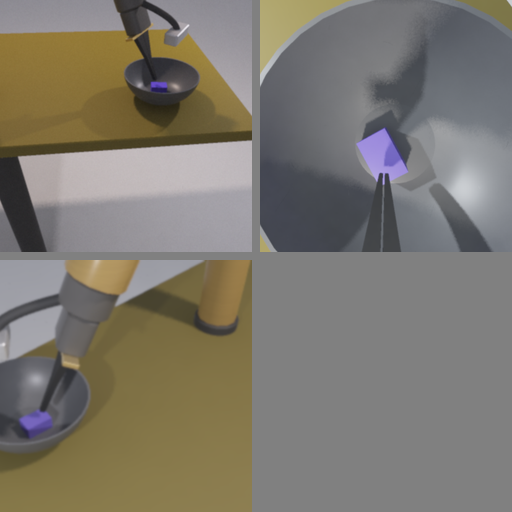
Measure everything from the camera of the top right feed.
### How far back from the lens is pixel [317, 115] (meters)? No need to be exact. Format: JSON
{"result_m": 0.13}

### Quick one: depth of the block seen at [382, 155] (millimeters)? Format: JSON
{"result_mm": 126}

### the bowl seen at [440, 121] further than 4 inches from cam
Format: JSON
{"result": true}

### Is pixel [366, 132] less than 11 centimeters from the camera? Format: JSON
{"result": false}

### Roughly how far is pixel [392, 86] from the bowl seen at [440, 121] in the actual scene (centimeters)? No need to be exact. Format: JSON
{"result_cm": 5}

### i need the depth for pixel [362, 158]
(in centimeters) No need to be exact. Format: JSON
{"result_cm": 15}

